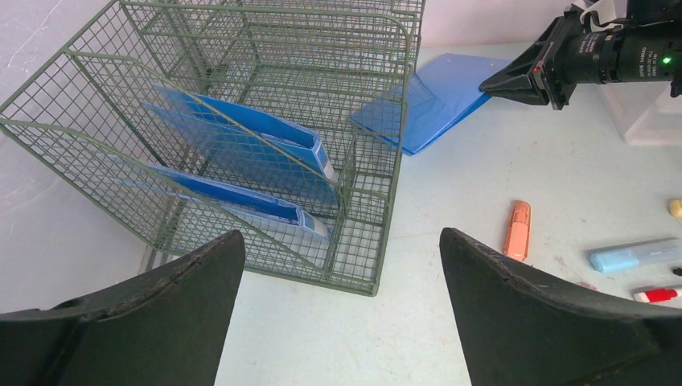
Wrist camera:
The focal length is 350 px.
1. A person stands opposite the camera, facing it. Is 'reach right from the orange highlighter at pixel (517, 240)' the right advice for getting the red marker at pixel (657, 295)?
no
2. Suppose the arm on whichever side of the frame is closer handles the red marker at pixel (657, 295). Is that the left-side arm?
no
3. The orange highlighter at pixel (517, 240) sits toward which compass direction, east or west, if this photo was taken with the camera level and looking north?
east
